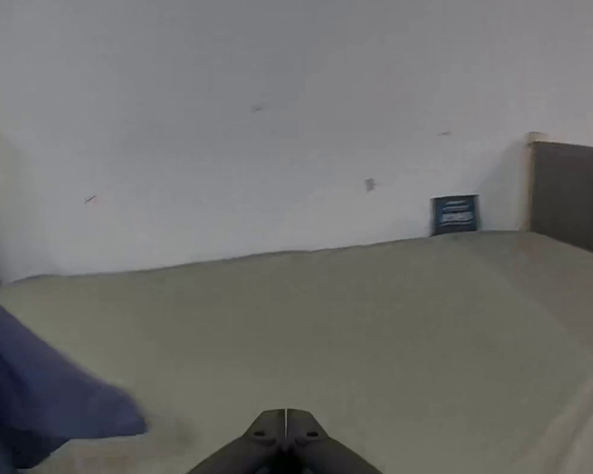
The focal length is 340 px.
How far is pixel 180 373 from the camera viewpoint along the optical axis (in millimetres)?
496

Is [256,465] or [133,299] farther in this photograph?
[133,299]

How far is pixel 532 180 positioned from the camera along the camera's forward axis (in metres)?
0.963

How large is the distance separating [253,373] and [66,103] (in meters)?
1.152

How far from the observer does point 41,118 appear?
3.267 ft

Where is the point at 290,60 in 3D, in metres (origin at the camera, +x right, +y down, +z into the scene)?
(-0.017, -0.552, 0.972)

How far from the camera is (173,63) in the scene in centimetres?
96.8

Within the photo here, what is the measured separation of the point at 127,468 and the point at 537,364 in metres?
0.581

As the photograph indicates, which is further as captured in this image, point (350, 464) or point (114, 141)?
point (114, 141)

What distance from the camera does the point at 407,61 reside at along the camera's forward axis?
0.968 meters

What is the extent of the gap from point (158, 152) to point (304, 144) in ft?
1.569

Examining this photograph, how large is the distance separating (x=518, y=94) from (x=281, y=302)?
3.540 feet

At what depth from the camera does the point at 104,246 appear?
1115 millimetres

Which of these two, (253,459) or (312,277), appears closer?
(253,459)

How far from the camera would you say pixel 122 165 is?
1.049m

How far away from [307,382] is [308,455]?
16.28 inches

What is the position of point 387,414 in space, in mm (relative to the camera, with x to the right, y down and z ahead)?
(116, 221, 379)

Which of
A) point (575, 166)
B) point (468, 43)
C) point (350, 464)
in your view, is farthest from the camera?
point (468, 43)

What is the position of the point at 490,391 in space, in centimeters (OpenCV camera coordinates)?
(26.4, 20.3, 37.9)

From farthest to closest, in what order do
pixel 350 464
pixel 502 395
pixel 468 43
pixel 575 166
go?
pixel 468 43, pixel 575 166, pixel 502 395, pixel 350 464

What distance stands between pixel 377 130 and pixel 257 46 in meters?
0.461

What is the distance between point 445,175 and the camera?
3.476 feet

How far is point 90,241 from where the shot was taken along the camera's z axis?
111.1 cm
